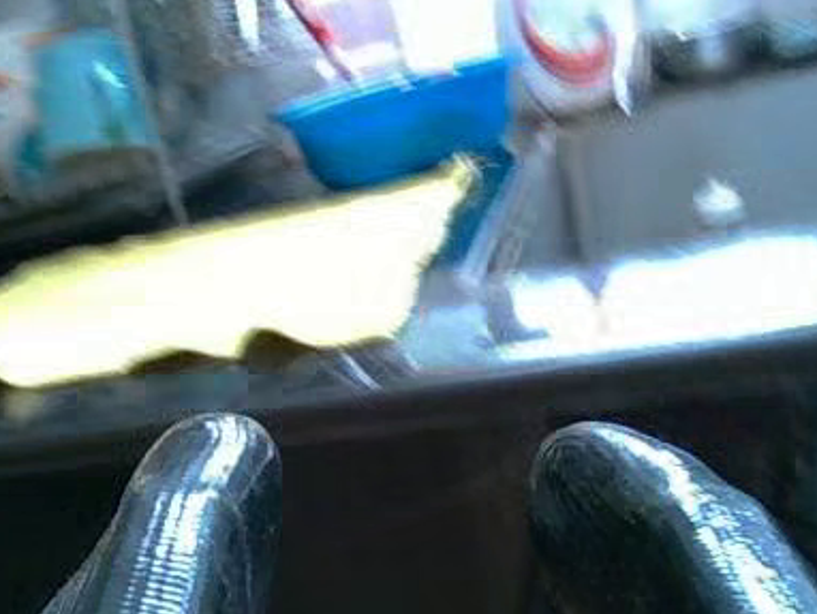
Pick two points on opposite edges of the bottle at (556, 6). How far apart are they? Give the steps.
Actual size ≈ 9.6 cm
Endpoints: (499, 6), (636, 6)
Size in pixels = 636 − 499 = 137 px
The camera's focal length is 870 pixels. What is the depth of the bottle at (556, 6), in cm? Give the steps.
Distance = focal length × actual size ÷ size in pixels = 870 × 9.6 ÷ 137 = 61.0 cm
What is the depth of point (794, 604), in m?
0.062
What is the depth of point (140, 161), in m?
0.592
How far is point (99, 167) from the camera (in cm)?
59.5
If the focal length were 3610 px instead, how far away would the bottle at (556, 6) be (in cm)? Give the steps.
Distance = focal length × actual size ÷ size in pixels = 3610 × 9.6 ÷ 137 = 253.0 cm
